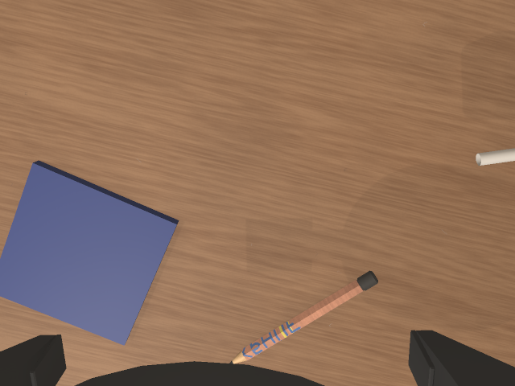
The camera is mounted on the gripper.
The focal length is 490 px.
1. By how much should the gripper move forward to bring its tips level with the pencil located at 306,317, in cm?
about 11.4 centimeters
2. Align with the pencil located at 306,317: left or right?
right
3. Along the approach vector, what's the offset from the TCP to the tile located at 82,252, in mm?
about 115 millimeters
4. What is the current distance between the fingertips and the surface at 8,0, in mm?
about 194 millimeters
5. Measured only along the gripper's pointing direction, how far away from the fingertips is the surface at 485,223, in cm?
about 12.3 centimeters
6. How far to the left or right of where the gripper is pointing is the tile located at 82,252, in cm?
left 8.6 centimeters
